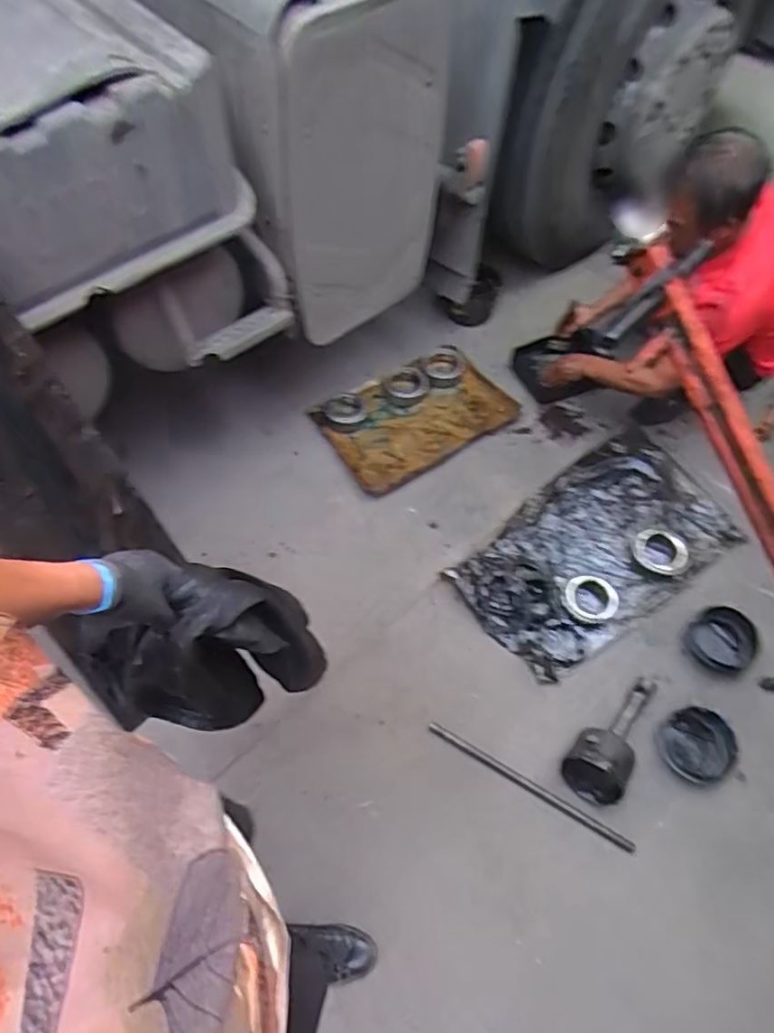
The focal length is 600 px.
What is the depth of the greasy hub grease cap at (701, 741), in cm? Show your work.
Edge pixels: (656, 745), (738, 745)
Physical size across the view ≈ 18.5 cm
Apparent size = 738 − 656 = 82 px
Distance = focal length × physical size / apparent size = 600 × 18.5 / 82 = 135.4 cm
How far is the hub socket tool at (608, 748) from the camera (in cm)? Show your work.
Edge pixels: (640, 678), (602, 806)
Physical size across the view ≈ 29.7 cm
Apparent size = √((640 − 602)² + (806 − 678)²) = 134 px
Distance = focal length × physical size / apparent size = 600 × 29.7 / 134 = 133.0 cm
